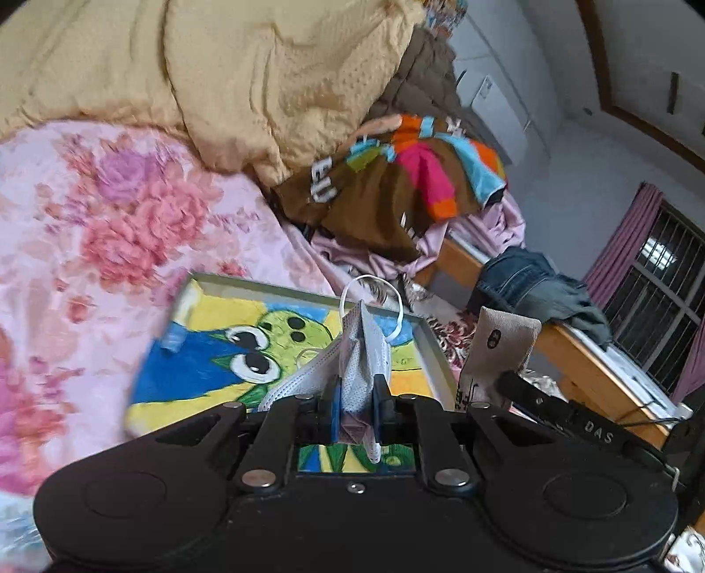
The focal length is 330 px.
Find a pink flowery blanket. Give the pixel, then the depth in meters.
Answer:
(110,221), 0.397 meters

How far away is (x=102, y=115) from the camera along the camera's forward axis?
1.300 ft

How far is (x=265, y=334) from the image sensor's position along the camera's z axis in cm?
39.8

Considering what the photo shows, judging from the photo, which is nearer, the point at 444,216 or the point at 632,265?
the point at 444,216

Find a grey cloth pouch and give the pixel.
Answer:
[502,348]

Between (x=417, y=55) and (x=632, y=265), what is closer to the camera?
(x=417, y=55)

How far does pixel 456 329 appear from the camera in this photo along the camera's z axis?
0.523 metres

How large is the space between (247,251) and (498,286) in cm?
43.0

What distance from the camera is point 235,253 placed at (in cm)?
52.3

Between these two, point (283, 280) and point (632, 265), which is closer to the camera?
point (283, 280)

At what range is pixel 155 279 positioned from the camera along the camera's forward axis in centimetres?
40.8

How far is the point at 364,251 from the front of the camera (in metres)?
0.613

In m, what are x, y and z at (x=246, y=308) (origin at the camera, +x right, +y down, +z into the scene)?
(-0.144, 0.004, 0.412)

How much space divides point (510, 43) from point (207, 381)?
7.518ft

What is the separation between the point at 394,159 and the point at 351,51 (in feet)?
1.129

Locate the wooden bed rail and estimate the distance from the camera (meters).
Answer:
(573, 357), 0.476 meters

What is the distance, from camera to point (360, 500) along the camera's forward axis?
53 millimetres

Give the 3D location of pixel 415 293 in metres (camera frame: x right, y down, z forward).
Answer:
(0.116, -0.022, 0.650)

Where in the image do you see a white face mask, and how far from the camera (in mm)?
[359,353], 160 mm

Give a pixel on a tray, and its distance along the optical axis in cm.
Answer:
[430,348], 48.0 cm

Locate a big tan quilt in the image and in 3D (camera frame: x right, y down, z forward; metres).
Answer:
[265, 79], at (-0.245, -0.599, 0.705)

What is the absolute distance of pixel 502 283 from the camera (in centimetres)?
51.4

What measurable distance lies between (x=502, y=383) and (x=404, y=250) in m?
0.416
